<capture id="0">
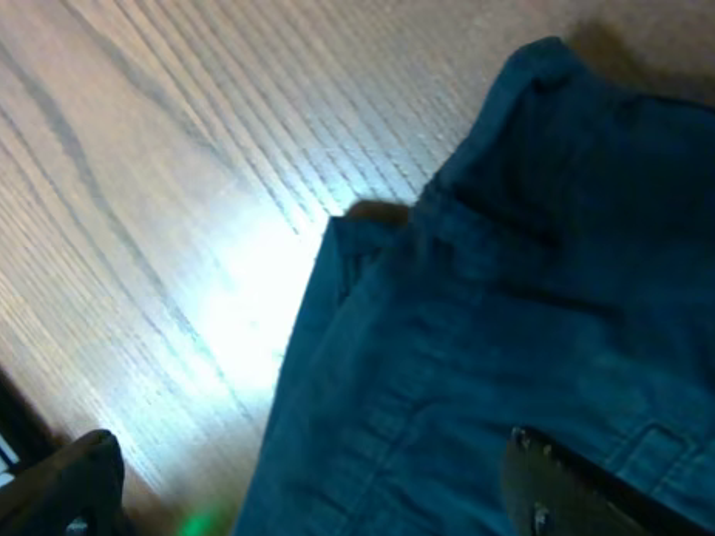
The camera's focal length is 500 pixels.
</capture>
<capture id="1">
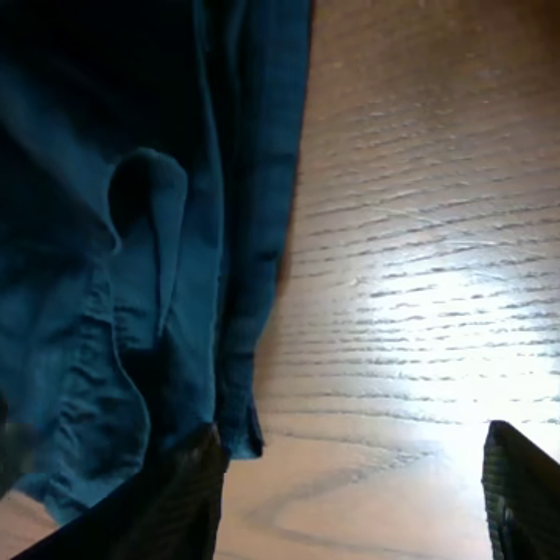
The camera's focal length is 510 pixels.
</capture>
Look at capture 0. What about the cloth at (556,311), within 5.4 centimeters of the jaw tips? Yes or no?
No.
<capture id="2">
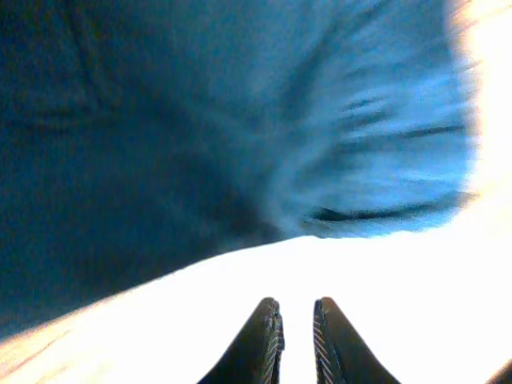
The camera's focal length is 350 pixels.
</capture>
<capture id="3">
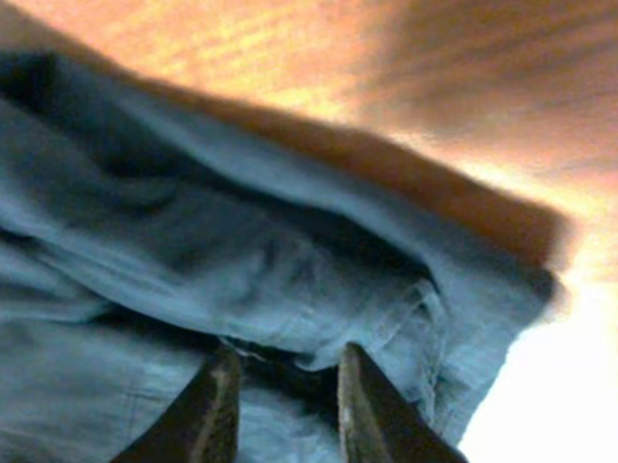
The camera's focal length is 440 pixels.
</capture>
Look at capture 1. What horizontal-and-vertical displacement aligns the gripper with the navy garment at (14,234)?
Left 13.9 centimeters and up 0.2 centimeters.
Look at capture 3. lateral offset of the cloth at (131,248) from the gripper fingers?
Left 5.5 centimeters.
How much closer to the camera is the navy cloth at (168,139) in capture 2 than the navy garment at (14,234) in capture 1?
9.4 centimeters.
